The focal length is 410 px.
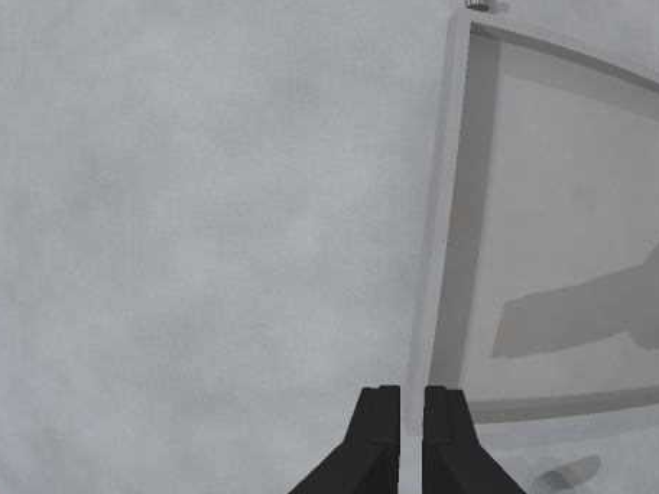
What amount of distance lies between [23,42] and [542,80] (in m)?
0.227

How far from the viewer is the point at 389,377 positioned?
0.158 meters

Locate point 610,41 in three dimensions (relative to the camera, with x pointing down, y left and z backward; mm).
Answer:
(-95, -121, -138)

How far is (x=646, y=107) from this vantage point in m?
0.139

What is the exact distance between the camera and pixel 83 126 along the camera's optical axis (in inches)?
5.68

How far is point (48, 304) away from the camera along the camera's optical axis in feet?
0.504

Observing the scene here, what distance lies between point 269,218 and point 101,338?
0.090 meters

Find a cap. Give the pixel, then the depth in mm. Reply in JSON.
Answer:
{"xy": [552, 493], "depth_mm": 152}

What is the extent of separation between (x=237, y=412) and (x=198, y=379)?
21 millimetres

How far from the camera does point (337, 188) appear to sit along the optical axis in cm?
14.8

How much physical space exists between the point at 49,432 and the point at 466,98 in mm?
243

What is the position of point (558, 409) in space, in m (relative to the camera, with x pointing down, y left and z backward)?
(0.074, -0.099, -0.154)

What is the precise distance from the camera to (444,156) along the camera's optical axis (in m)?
0.132

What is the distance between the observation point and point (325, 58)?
0.464 feet

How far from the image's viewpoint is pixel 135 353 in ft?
0.513
